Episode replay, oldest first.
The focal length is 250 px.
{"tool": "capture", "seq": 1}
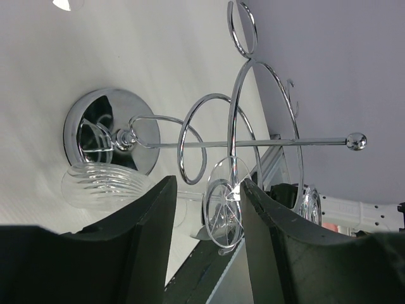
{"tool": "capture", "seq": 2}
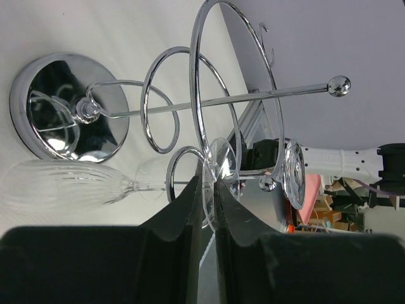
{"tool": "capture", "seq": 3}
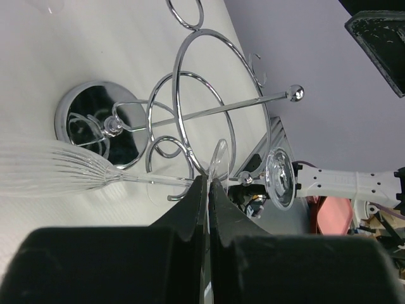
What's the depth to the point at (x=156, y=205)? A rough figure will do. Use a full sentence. The photo places the point at (x=156, y=205) at a depth of 18 inches.
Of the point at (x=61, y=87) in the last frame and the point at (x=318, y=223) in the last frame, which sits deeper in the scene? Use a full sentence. For the point at (x=61, y=87) in the last frame versus the point at (x=318, y=223) in the last frame, the deeper object is the point at (x=318, y=223) in the last frame.
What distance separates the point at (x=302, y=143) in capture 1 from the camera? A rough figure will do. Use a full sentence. The point at (x=302, y=143) in capture 1 sits 8 inches from the camera.
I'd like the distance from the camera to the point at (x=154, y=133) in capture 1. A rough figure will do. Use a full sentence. From where the picture was taken, the point at (x=154, y=133) in capture 1 is about 16 inches away.
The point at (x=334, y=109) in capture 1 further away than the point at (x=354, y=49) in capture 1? yes
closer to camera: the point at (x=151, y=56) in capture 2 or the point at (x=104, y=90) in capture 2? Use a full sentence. Looking at the point at (x=151, y=56) in capture 2 and the point at (x=104, y=90) in capture 2, the camera sits closer to the point at (x=104, y=90) in capture 2.
